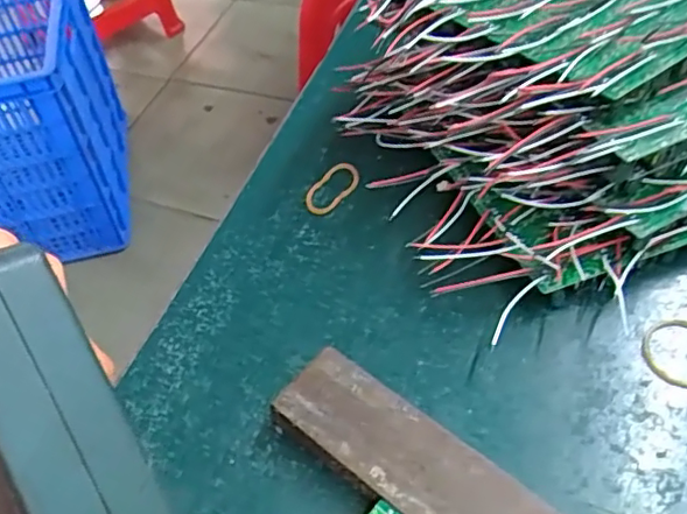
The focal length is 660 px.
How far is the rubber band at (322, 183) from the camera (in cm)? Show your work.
Opposite edges: (308, 211), (355, 166)
Physical size ≈ 3.4 cm
Size in pixels = √((355 - 308)² + (211 - 166)²) = 65 px
Depth = focal length · physical size / size in pixels = 660 · 3.4 / 65 = 34.5 cm
